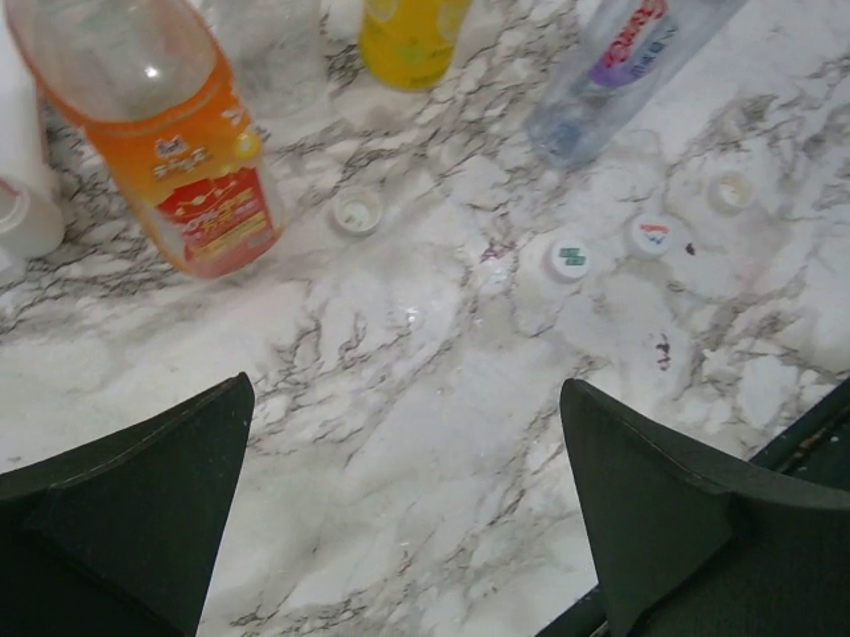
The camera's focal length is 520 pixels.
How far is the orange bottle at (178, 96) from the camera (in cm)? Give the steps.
True size ~ 5.6 cm
Opposite edges: (98, 151), (228, 64)
Size in pixels = sqrt((228 - 98)**2 + (151 - 64)**2) = 156 px
Depth = focal length * true size / size in pixels = 520 * 5.6 / 156 = 18.7 cm
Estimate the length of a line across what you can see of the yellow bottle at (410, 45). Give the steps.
True size ~ 6.4 cm
Opposite edges: (360, 45), (454, 45)
Size in pixels = 454 - 360 = 94 px
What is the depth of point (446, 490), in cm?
31.0
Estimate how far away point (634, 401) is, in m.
0.343
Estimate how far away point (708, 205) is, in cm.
38.8
